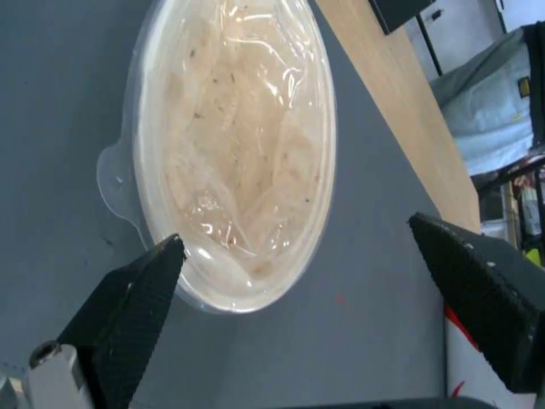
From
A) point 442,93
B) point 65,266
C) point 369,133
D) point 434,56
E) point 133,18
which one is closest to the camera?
point 65,266

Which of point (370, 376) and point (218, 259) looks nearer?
point (218, 259)

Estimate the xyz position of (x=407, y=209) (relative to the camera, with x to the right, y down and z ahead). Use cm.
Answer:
(24.2, 0.5, 49.2)

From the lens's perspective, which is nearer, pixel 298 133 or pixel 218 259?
pixel 218 259

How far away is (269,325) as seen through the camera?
0.243 metres

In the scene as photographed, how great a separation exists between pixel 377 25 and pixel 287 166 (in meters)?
0.423

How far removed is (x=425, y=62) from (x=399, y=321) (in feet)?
9.075

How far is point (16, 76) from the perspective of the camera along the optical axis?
0.491ft

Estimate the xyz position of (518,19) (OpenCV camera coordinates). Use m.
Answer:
(1.950, -1.104, 2.163)

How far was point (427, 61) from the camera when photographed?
2585mm

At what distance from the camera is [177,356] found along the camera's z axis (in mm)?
187

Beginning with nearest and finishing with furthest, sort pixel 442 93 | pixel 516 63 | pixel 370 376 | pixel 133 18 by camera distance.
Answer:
pixel 133 18
pixel 370 376
pixel 516 63
pixel 442 93

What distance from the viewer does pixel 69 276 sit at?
15.4cm

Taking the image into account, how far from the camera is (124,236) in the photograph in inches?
6.89

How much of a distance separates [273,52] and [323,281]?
18.3 cm

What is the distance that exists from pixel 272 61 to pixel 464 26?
9.486 feet

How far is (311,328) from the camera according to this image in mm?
279

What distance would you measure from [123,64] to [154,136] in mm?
85

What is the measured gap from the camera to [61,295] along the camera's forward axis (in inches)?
5.92

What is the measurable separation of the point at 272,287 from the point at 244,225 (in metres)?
0.041

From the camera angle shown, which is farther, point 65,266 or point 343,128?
point 343,128

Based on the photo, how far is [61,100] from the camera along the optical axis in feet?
0.532

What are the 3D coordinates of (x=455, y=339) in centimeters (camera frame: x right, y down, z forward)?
(34.3, 18.8, 50.9)
